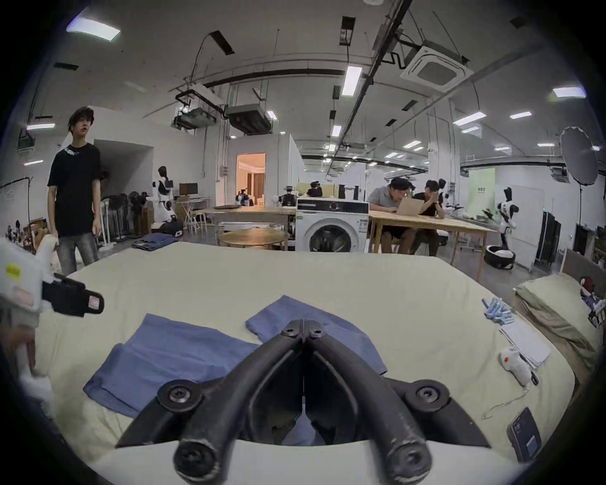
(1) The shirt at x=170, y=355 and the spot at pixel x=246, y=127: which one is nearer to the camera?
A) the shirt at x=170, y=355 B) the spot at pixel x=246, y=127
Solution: A
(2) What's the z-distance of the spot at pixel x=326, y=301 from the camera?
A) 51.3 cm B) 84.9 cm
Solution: A
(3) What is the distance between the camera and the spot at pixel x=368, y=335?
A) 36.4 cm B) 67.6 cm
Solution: A
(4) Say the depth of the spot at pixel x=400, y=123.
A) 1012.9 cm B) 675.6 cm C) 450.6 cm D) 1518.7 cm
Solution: B
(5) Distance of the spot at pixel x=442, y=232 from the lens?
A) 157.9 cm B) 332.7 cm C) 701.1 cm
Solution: B
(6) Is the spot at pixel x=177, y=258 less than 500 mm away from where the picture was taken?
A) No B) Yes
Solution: A
